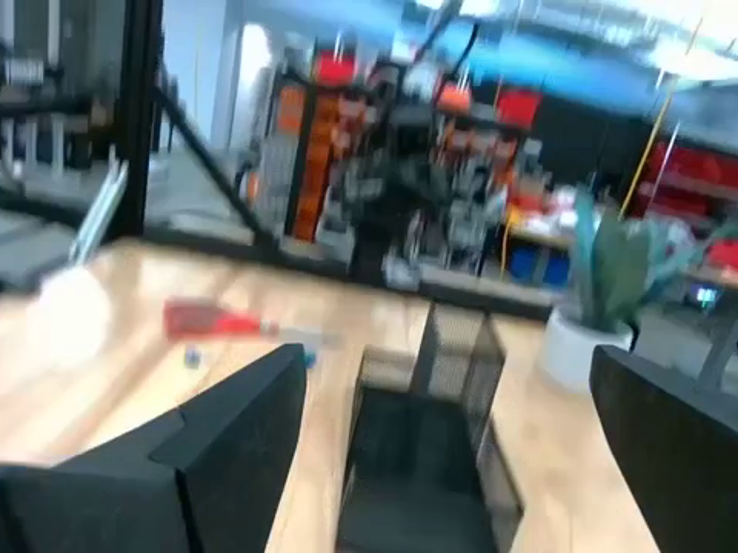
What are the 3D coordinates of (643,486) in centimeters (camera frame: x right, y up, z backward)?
(4.8, -3.7, -8.3)

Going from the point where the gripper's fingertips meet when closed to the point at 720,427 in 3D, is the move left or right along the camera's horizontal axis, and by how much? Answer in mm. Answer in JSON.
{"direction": "right", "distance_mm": 32}

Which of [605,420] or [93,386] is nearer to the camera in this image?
[605,420]

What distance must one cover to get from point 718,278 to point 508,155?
3.981 feet

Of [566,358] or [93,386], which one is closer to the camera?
[93,386]

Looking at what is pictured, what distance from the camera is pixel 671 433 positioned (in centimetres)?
7.5

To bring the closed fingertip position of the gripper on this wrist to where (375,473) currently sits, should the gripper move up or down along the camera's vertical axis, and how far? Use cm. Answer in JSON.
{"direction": "down", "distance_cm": 12.5}

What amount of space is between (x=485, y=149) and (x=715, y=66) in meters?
3.656

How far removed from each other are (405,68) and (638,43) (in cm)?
339.6

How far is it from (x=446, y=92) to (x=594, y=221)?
1.785 meters

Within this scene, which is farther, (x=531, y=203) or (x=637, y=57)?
(x=637, y=57)

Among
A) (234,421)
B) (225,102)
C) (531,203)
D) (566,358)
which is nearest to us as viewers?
(234,421)

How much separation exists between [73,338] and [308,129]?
7.446 feet

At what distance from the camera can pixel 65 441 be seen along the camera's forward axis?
0.333 metres

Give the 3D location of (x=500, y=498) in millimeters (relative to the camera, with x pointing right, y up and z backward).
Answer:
(87, -147, -321)

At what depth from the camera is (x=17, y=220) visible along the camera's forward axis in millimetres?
706

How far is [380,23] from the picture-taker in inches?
187.40

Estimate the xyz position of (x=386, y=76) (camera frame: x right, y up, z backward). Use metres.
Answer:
(0.083, 0.915, -2.258)

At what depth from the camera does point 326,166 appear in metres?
2.499

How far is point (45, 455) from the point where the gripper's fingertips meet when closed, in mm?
317

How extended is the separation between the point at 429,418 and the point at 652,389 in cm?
30.7

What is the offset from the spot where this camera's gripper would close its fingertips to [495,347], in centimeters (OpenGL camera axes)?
(8.2, -3.6, -27.0)

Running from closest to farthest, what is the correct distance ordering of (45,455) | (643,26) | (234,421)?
1. (234,421)
2. (45,455)
3. (643,26)

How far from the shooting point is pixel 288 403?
0.305 ft

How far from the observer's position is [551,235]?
92.02 inches

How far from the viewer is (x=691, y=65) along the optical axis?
4384mm

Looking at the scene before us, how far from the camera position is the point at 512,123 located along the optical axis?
2215 millimetres
